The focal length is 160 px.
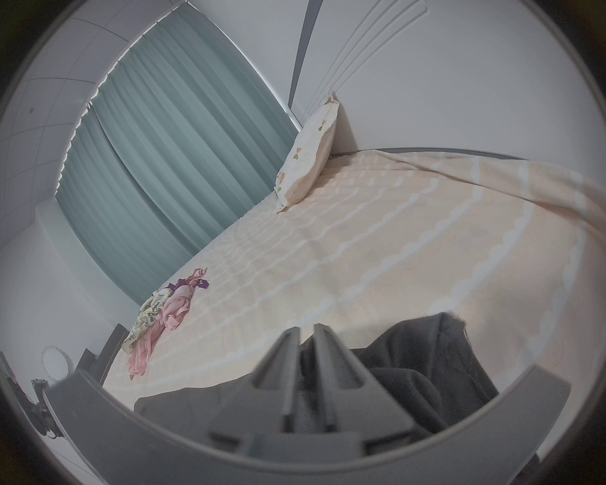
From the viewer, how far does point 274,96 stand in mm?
1119

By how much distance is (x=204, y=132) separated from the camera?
3.747ft

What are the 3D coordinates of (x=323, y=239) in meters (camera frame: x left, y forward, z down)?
(-0.038, 0.288, -0.006)

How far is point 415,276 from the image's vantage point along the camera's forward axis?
0.466 ft

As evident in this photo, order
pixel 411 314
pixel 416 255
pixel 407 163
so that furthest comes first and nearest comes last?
pixel 407 163 → pixel 416 255 → pixel 411 314

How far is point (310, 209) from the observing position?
434 mm

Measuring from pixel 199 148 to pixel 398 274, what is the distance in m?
1.703

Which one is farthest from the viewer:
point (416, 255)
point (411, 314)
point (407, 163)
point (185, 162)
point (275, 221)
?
point (185, 162)

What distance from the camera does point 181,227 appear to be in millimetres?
1464

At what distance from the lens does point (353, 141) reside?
0.521 metres

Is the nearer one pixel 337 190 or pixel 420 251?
pixel 420 251

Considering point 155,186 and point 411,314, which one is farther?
point 155,186

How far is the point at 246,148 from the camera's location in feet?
4.239

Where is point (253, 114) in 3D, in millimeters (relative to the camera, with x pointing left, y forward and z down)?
(423, 1167, -1114)

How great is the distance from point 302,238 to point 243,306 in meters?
0.172

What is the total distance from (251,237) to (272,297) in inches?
14.47

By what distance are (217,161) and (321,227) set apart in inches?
56.65

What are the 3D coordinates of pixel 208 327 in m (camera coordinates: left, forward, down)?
(0.193, 0.284, 0.174)

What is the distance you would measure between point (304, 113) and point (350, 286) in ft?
3.112

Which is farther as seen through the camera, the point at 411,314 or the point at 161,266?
the point at 161,266

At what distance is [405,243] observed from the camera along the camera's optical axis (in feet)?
0.594

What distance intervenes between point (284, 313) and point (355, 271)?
10.7cm

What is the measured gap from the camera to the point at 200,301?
1.349ft
